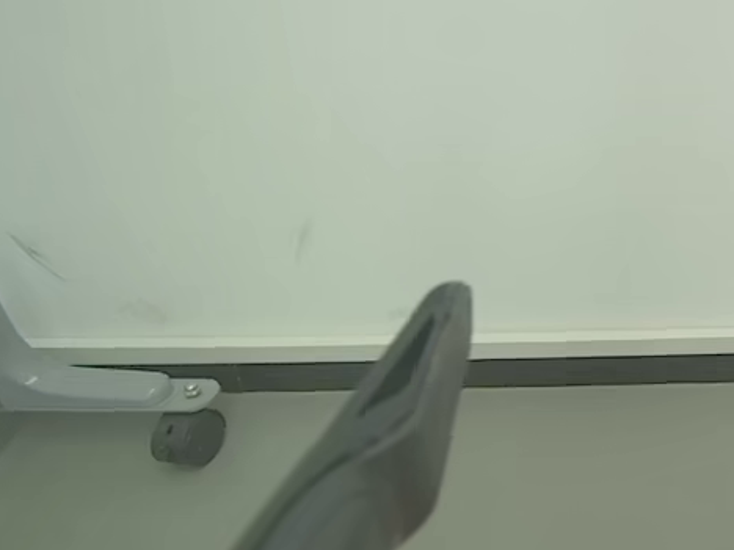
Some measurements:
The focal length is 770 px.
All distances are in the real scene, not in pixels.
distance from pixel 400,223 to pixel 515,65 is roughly 19.0 cm
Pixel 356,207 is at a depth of 74.5 cm.
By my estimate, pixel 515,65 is 63.4 cm from the camera.
